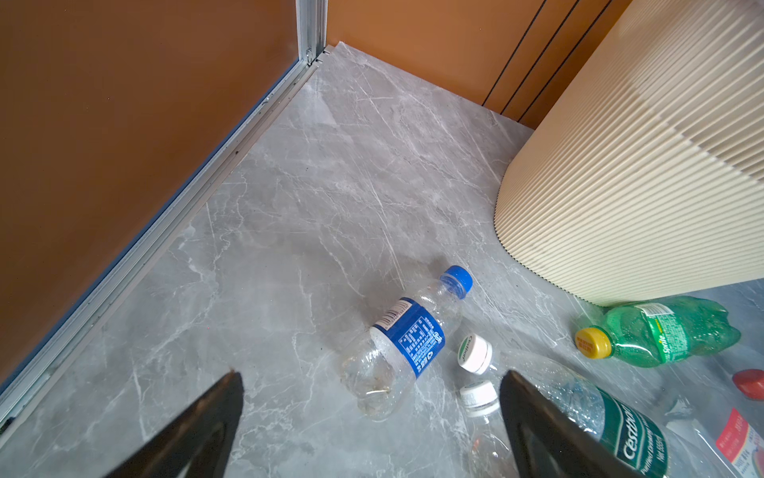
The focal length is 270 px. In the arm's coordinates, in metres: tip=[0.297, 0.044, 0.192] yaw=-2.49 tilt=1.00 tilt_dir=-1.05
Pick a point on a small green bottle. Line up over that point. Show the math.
Small green bottle: at (651, 334)
Going straight down, the gripper lands at: (331, 396)
Error right in the image ≈ 0.331 m
Error up in the image ≈ 0.050 m
Image right, in the arm's axes = (cos(yaw), sin(yaw)) = (cos(-2.49), sin(-2.49)) = (-0.795, -0.606)
Image up, in the arm's axes = (-sin(yaw), cos(yaw)) = (0.606, -0.795)
Move = error right × image right + error up × image up = 0.331 × (-0.795, -0.606) + 0.050 × (0.606, -0.795) = (-0.233, -0.240) m
Target = tip + move = (0.297, 0.044) + (-0.233, -0.240) = (0.064, -0.196) m
Length of the move = √((-0.233)² + (-0.240)²) = 0.334 m
Already lined up (within 0.02 m)? 0.334 ≥ 0.02, so no
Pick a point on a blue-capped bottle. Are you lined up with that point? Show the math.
Blue-capped bottle: at (388, 355)
Going straight down, the gripper lands at: (331, 396)
Error right in the image ≈ 0.041 m
Error up in the image ≈ 0.026 m
Image right, in the arm's axes = (cos(yaw), sin(yaw)) = (cos(-2.49), sin(-2.49)) = (-0.795, -0.606)
Image up, in the arm's axes = (-sin(yaw), cos(yaw)) = (0.606, -0.795)
Move = error right × image right + error up × image up = 0.041 × (-0.795, -0.606) + 0.026 × (0.606, -0.795) = (-0.017, -0.046) m
Target = tip + move = (0.297, 0.044) + (-0.017, -0.046) = (0.280, -0.002) m
Length of the move = √((-0.017)² + (-0.046)²) = 0.049 m
Lined up (within 0.02 m)? 0.049 ≥ 0.02, so no
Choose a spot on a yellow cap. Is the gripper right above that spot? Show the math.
Yellow cap: at (593, 342)
Going straight down, the gripper lands at: (331, 396)
Error right in the image ≈ 0.277 m
Error up in the image ≈ 0.044 m
Image right, in the arm's axes = (cos(yaw), sin(yaw)) = (cos(-2.49), sin(-2.49)) = (-0.795, -0.606)
Image up, in the arm's axes = (-sin(yaw), cos(yaw)) = (0.606, -0.795)
Move = error right × image right + error up × image up = 0.277 × (-0.795, -0.606) + 0.044 × (0.606, -0.795) = (-0.194, -0.203) m
Target = tip + move = (0.297, 0.044) + (-0.194, -0.203) = (0.103, -0.159) m
Length of the move = √((-0.194)² + (-0.203)²) = 0.281 m
Lined up (within 0.02 m)? 0.281 ≥ 0.02, so no
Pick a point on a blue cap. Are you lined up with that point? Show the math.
Blue cap: at (455, 274)
Going straight down, the gripper lands at: (331, 396)
Error right in the image ≈ 0.118 m
Error up in the image ≈ 0.101 m
Image right, in the arm's axes = (cos(yaw), sin(yaw)) = (cos(-2.49), sin(-2.49)) = (-0.795, -0.606)
Image up, in the arm's axes = (-sin(yaw), cos(yaw)) = (0.606, -0.795)
Move = error right × image right + error up × image up = 0.118 × (-0.795, -0.606) + 0.101 × (0.606, -0.795) = (-0.033, -0.152) m
Target = tip + move = (0.297, 0.044) + (-0.033, -0.152) = (0.264, -0.108) m
Length of the move = √((-0.033)² + (-0.152)²) = 0.156 m
Lined up (within 0.02 m)? 0.156 ≥ 0.02, so no
